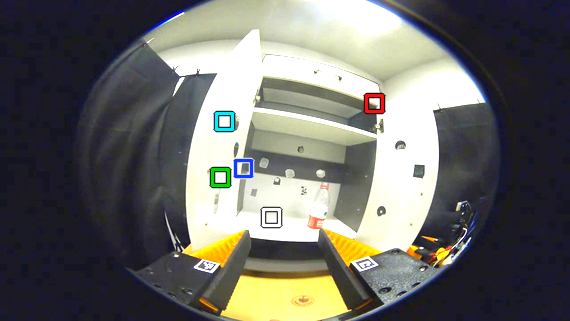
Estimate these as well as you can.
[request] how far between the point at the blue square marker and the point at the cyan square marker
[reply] About 15.2 in.
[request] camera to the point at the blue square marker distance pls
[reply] About 22.5 in.
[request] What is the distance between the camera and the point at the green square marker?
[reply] About 9.2 in.
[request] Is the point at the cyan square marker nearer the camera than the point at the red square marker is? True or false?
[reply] True.
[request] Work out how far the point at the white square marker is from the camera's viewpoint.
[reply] About 23.8 in.
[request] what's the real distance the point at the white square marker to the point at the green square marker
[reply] About 17.8 in.
